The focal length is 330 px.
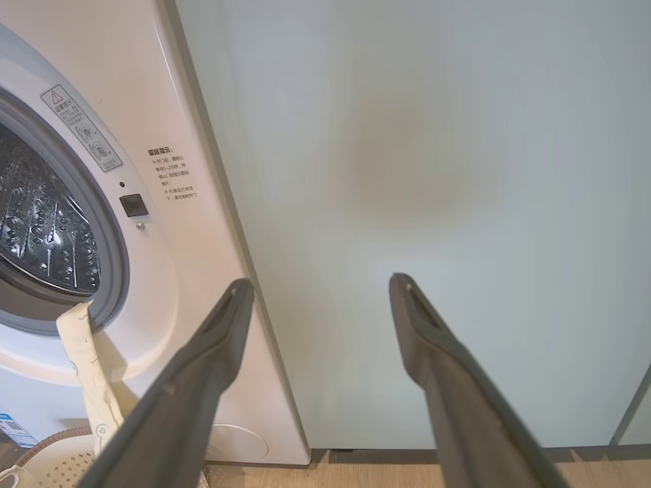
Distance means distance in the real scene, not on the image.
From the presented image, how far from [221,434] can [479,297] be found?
0.410 meters

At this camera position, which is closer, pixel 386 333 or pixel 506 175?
pixel 506 175

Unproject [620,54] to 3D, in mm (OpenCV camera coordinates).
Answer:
(197, -126, 212)

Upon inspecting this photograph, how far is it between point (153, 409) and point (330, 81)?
9.00 inches

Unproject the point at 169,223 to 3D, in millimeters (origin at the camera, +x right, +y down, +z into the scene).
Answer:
(-143, -19, 302)

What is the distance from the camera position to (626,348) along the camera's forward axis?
1.112 ft

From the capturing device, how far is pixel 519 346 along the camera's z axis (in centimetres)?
34.7

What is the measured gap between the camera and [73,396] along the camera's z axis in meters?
0.475

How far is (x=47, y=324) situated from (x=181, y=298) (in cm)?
23.4

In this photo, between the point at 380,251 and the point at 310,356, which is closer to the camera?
the point at 380,251

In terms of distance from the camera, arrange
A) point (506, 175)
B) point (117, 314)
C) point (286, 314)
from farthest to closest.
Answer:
point (117, 314), point (286, 314), point (506, 175)

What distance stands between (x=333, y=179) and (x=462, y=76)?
0.117 metres

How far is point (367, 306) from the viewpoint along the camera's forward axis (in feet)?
1.099

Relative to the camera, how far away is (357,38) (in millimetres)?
220

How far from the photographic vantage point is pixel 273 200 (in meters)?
0.285

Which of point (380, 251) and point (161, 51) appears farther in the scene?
point (380, 251)

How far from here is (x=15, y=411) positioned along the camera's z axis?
529 millimetres

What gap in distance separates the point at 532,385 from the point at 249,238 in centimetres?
35.7

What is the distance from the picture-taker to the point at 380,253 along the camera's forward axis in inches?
11.93

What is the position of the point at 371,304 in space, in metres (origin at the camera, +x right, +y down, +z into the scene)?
(0.046, 0.061, 0.334)

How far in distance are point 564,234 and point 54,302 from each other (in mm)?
608

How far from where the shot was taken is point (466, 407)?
0.215 feet

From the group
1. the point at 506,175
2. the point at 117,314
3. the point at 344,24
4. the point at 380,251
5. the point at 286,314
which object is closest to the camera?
the point at 344,24
